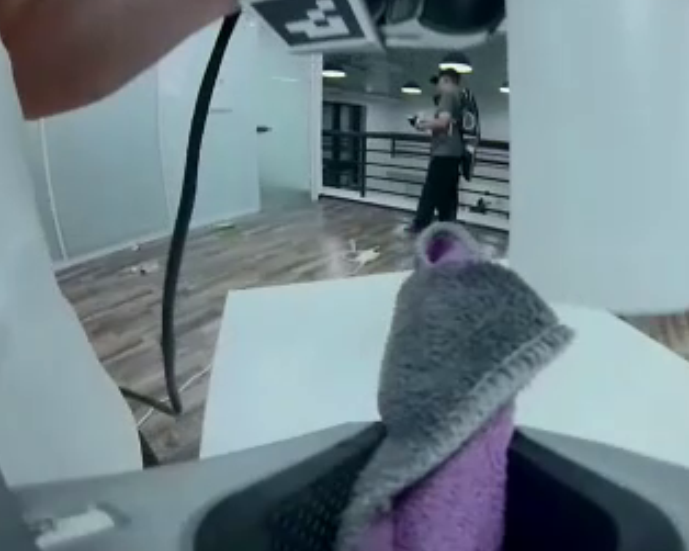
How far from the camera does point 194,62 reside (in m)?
2.984

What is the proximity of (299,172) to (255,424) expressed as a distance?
4.374 metres

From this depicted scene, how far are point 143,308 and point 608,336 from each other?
2.349 meters

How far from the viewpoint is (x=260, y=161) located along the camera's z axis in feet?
12.854

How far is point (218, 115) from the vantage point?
11.035 feet

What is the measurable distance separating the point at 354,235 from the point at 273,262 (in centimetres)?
88.4

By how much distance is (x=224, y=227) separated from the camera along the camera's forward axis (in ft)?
11.625

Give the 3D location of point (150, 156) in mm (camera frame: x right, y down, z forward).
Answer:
(-1875, -1064, 3021)

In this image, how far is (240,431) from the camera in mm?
318

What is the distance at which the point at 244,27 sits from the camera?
317.4cm

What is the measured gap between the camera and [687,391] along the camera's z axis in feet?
0.849

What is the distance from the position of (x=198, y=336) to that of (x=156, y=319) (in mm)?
383

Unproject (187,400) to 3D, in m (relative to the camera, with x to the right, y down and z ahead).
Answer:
(-0.656, 0.501, 1.346)

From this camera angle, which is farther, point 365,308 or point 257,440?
point 365,308

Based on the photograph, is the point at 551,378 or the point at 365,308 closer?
the point at 551,378

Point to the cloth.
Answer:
(450, 341)

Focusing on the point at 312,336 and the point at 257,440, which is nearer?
the point at 257,440

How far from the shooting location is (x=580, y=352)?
369mm
